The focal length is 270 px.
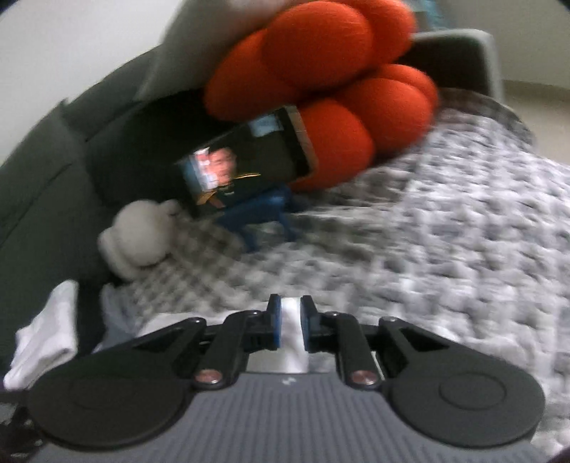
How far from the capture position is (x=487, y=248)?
0.131 m

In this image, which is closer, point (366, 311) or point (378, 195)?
point (366, 311)

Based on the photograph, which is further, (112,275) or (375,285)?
(112,275)

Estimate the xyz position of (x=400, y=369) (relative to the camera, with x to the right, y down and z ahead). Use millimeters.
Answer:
(32, 37, 62)

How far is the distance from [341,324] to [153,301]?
0.250 m

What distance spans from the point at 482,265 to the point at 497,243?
0.80 inches

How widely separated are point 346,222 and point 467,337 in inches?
5.09

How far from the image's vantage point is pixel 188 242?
0.314m

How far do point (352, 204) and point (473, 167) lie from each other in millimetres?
114

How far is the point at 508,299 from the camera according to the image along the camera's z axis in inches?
4.15

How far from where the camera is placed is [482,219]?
14.4cm

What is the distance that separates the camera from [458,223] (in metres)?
0.153

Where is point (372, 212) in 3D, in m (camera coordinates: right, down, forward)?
(0.067, -0.019, 0.201)

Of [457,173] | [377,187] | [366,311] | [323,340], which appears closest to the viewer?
[323,340]

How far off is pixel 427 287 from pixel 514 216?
0.086m

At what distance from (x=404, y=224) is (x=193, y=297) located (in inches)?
7.79

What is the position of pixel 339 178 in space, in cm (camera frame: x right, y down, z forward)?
(4.8, -5.5, 24.0)

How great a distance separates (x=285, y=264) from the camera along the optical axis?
0.221m

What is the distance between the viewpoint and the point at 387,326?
82 mm

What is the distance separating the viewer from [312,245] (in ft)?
0.725

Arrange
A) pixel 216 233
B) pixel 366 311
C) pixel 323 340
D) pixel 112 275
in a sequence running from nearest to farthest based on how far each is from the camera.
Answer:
1. pixel 323 340
2. pixel 366 311
3. pixel 216 233
4. pixel 112 275

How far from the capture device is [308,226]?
235mm

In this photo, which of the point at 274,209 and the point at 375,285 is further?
the point at 274,209
